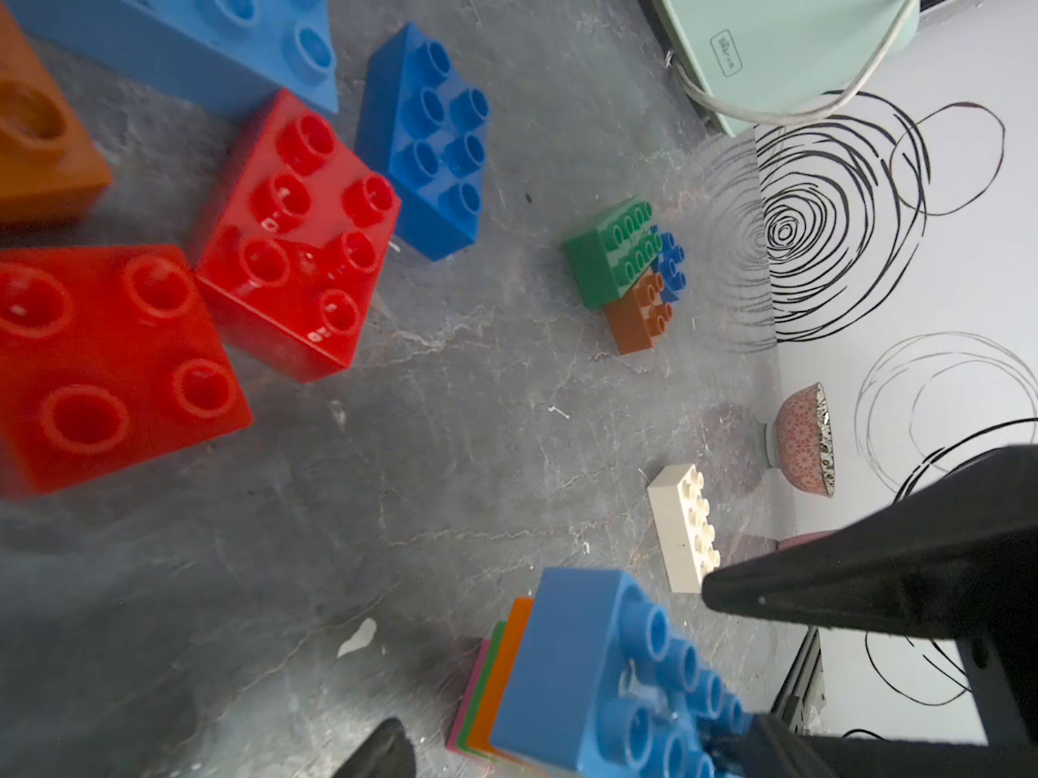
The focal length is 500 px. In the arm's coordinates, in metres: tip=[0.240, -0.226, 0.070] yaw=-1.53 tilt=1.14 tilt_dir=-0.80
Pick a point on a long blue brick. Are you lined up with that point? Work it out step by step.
Long blue brick: at (219, 53)
Where the gripper would land if lowered vertically: (575, 729)
Gap right in the image ≈ -0.054 m
Gap up in the image ≈ 0.120 m
Image right, in the arm's axes = (cos(yaw), sin(yaw)) = (cos(-1.53), sin(-1.53)) = (0.041, -0.999)
Image up, in the arm's axes = (-sin(yaw), cos(yaw)) = (0.999, 0.041)
Move = gap right * image right + gap up * image up = -0.054 * (0.041, -0.999) + 0.120 * (0.999, 0.041) = (0.118, 0.059) m
Goal = tip + move = (0.240, -0.226) + (0.118, 0.059) = (0.358, -0.167) m
Length of the move = sqrt(0.118^2 + 0.059^2) = 0.132 m
Lined up (within 0.02 m)? 0.132 >= 0.02, so no
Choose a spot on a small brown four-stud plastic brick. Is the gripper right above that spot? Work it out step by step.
Small brown four-stud plastic brick: at (637, 315)
Where the gripper would land if lowered vertically: (575, 729)
Gap right in the image ≈ 0.132 m
Gap up in the image ≈ 0.141 m
Image right, in the arm's axes = (cos(yaw), sin(yaw)) = (cos(-1.53), sin(-1.53)) = (0.041, -0.999)
Image up, in the arm's axes = (-sin(yaw), cos(yaw)) = (0.999, 0.041)
Move = gap right * image right + gap up * image up = 0.132 * (0.041, -0.999) + 0.141 * (0.999, 0.041) = (0.146, -0.126) m
Goal = tip + move = (0.240, -0.226) + (0.146, -0.126) = (0.386, -0.352) m
Length of the move = sqrt(0.146^2 + (-0.126)^2) = 0.193 m
Lined up (within 0.02 m)? 0.193 >= 0.02, so no
